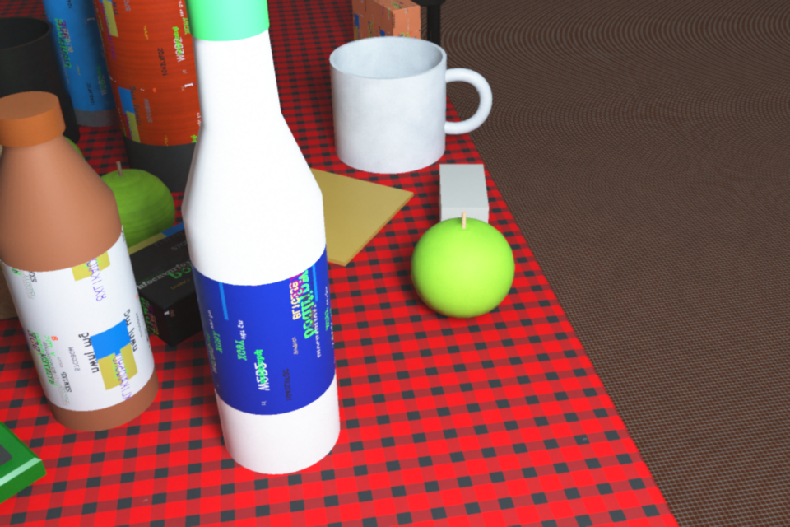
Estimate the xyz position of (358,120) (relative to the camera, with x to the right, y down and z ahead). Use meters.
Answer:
(-0.028, -0.109, 0.656)

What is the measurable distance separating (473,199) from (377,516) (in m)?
0.244

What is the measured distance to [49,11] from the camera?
70.4 centimetres

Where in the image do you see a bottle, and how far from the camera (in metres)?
(70,272), 0.394 metres

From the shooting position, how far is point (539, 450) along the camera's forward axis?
43.2cm

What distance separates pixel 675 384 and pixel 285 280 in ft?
4.926

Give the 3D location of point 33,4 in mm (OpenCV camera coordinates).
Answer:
(-441, -316, 1045)

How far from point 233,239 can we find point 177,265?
7.43 inches

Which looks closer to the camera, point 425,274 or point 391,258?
point 425,274

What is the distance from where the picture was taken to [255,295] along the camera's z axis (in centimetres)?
36.0

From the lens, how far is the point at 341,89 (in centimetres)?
65.2

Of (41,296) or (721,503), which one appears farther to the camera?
(721,503)

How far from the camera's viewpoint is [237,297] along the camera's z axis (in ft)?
1.186

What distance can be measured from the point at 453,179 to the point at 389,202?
0.059 metres

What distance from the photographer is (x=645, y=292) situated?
196.6 cm

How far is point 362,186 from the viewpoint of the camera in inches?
25.65

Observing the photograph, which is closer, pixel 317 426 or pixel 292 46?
pixel 317 426

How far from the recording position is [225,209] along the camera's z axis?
0.342m
